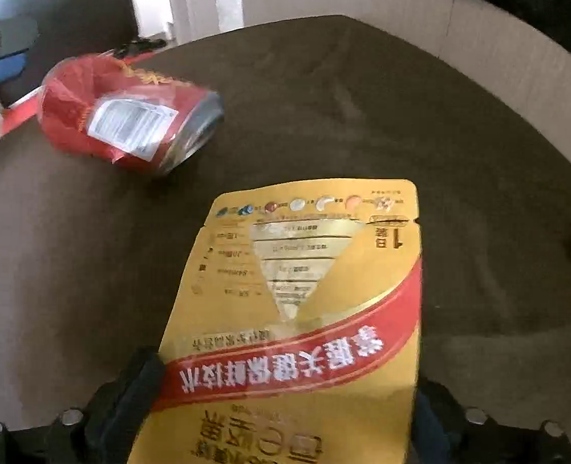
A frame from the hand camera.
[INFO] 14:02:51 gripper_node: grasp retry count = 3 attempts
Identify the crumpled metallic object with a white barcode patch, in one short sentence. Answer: It is a crushed drink can.
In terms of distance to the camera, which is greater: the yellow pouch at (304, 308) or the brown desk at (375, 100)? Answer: brown desk
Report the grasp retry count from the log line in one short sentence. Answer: The grasp retry count is 3 attempts.
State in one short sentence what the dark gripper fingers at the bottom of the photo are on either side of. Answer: The gripper fingers are on either side of a yellow packet with a red band.
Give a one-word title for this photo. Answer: Grasping
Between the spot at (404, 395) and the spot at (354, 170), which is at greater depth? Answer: spot at (354, 170)
